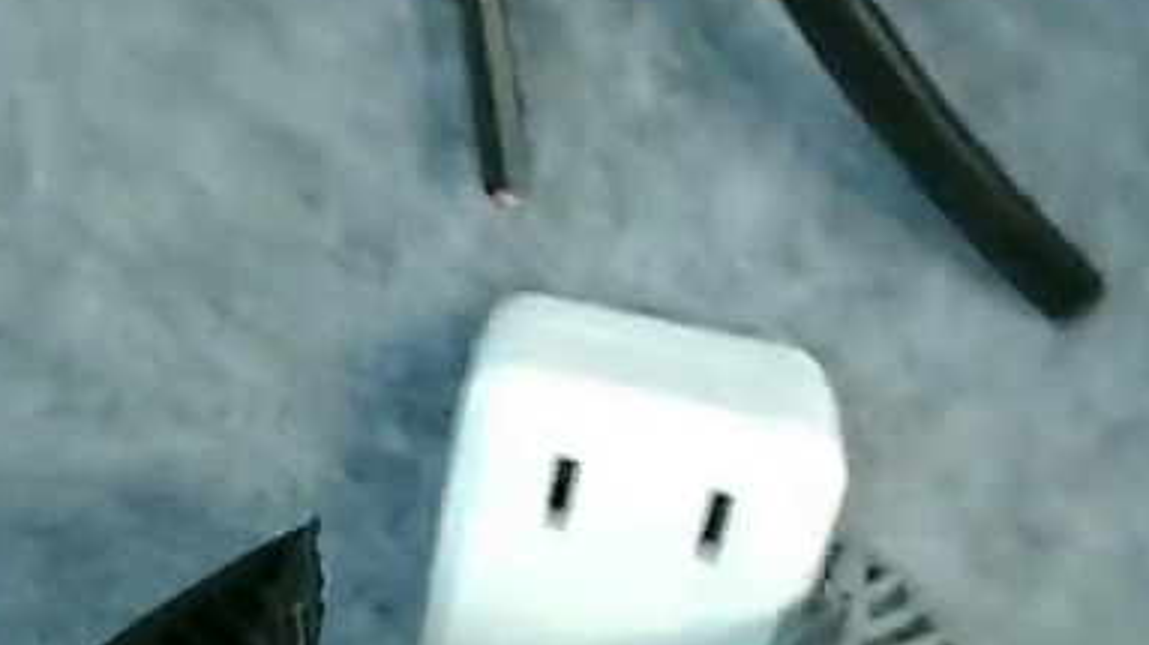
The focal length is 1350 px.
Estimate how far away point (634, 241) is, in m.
0.124
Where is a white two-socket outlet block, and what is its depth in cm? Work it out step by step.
Pixel: (649, 469)
Edge pixels: (432, 573), (770, 642)
Size in pixels = √((770 − 432)² + (642 − 573)²) = 345 px
Actual size ≈ 2.9 cm
Distance = focal length × actual size ÷ size in pixels = 1350 × 2.9 ÷ 345 = 11.3 cm
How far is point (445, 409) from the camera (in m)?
0.135
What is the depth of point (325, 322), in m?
0.135
